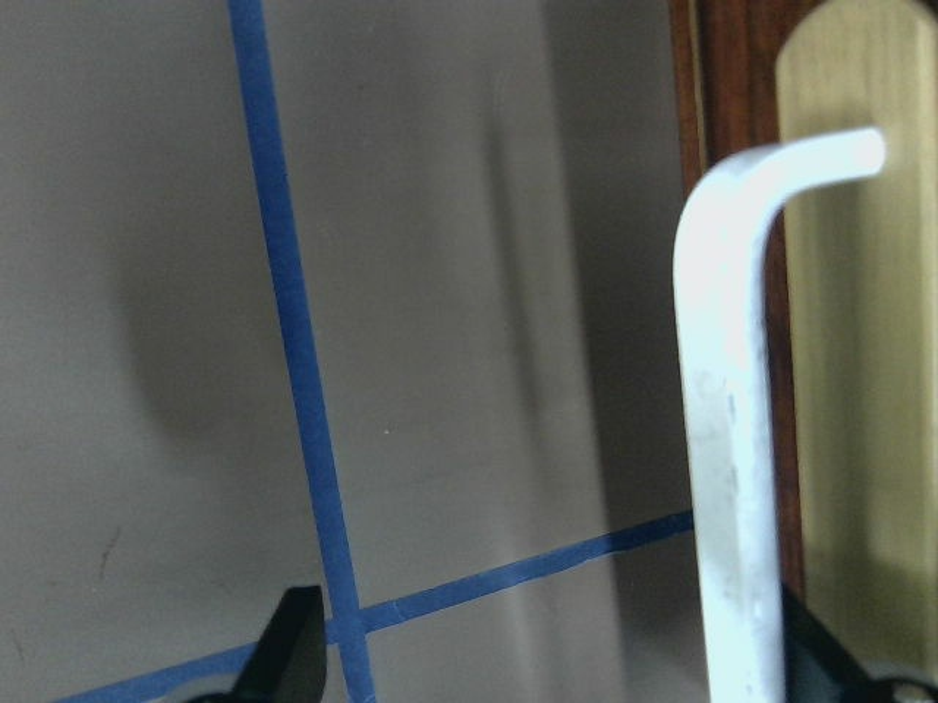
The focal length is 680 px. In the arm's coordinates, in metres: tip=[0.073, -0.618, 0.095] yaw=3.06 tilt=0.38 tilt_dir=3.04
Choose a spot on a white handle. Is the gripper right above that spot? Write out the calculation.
White handle: pixel (730, 208)
Where the gripper would land: (407, 480)
Gap right in the image: about 0.022 m
Gap up in the image: about 0.087 m
Image right, in the arm's axes = (cos(yaw), sin(yaw)) = (cos(3.06), sin(3.06)) = (-0.997, 0.082)
Image up, in the arm's axes = (-sin(yaw), cos(yaw)) = (-0.082, -0.997)
Move = gap right * image right + gap up * image up = 0.022 * (-0.997, 0.082) + 0.087 * (-0.082, -0.997) = (-0.029, -0.085) m
Target = tip + move = (0.073, -0.618) + (-0.029, -0.085) = (0.044, -0.703) m
Length of the move = sqrt((-0.029)^2 + (-0.085)^2) = 0.090 m
Lined up (within 0.02 m)? 0.090 >= 0.02, so no
